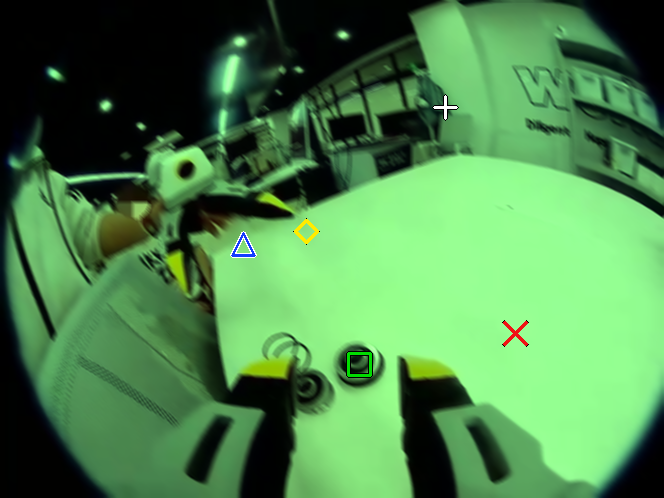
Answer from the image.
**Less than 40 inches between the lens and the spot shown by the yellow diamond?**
Yes

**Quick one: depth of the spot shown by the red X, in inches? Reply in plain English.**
Maybe 6.4 inches.

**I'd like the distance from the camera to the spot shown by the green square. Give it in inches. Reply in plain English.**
Roughly 6.9 inches.

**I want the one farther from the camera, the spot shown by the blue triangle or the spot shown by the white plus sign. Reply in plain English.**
That's the spot shown by the white plus sign.

